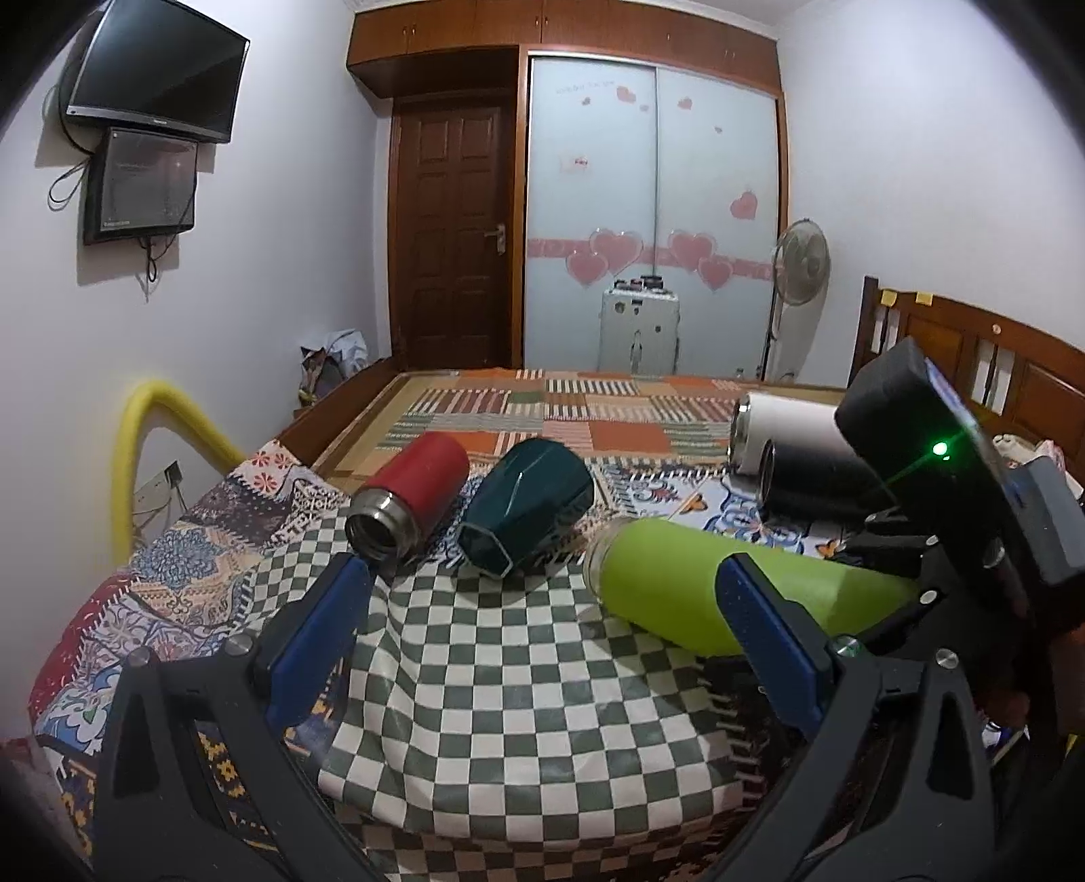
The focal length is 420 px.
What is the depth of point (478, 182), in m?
2.374
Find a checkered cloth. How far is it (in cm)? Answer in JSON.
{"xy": [516, 665], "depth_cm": 19.7}
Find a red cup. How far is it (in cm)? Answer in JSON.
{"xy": [407, 502], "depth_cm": 26.2}
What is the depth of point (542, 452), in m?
0.283
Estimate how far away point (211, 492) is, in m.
0.458
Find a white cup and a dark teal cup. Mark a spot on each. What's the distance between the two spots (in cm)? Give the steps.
White cup: pixel (787, 427), depth ≈ 34.6 cm
Dark teal cup: pixel (523, 509), depth ≈ 24.9 cm
Gap in the image plane ≈ 24.8 cm
Depth gap = 34.6 − 24.9 = 9.7 cm
Total distance = √(gap in the image plane² + depth gap²) = √(24.8² + 9.7²) = 26.6 cm
